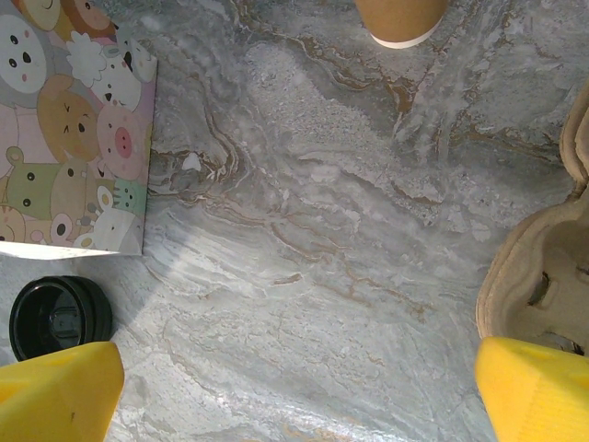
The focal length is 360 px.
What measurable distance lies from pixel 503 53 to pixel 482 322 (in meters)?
0.200

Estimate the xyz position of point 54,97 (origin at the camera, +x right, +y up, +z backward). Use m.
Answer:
(-0.186, 0.096, -0.275)

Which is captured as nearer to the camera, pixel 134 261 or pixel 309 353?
pixel 309 353

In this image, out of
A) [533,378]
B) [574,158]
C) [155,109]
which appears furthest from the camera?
[155,109]

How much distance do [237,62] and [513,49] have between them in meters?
0.234

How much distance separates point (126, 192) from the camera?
0.337 meters

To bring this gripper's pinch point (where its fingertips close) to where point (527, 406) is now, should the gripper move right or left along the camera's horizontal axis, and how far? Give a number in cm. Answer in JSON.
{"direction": "right", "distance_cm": 4.8}

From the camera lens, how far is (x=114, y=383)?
91 millimetres

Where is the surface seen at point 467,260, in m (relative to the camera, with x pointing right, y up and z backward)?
(0.121, -0.027, -0.253)

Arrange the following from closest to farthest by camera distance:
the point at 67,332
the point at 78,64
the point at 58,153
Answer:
the point at 58,153, the point at 78,64, the point at 67,332

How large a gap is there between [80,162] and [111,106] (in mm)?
67

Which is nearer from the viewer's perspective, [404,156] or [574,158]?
[574,158]

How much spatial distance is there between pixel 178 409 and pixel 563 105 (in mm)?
384

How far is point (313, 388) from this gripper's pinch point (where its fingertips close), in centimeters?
20.4

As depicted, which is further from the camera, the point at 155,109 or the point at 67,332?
the point at 155,109

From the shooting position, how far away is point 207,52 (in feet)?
1.183

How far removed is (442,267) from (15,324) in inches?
14.83

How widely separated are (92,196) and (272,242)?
15.5 cm

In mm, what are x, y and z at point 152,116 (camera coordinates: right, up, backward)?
(-149, 109, -370)

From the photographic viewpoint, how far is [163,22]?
388mm

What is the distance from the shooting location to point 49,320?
346 millimetres

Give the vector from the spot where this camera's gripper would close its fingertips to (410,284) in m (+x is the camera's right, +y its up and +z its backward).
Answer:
(0.083, -0.011, -0.170)

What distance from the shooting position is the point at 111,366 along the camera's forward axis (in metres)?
0.090

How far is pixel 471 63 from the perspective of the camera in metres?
0.272

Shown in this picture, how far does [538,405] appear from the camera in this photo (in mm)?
72

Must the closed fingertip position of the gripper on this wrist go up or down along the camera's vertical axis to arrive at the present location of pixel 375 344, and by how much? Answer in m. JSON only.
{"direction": "down", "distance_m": 0.056}

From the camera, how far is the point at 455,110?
10.68 inches
